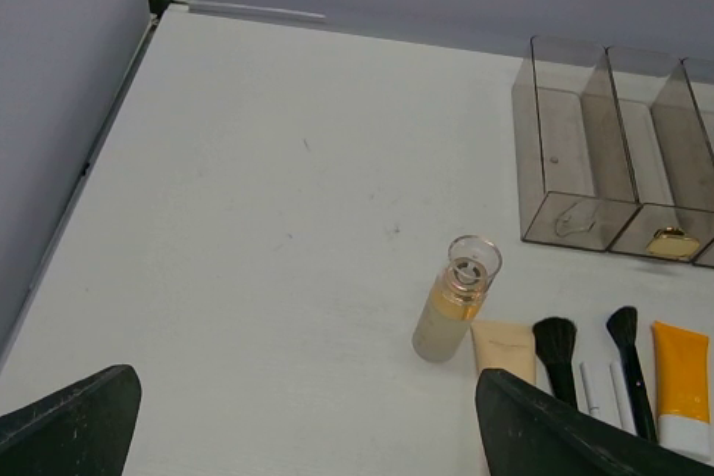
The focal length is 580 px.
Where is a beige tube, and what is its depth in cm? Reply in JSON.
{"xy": [503, 345], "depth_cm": 44.9}
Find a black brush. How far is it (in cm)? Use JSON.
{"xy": [623, 323], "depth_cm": 46.4}
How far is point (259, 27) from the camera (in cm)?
66.1
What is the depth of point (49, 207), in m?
0.526
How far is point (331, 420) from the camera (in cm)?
42.2
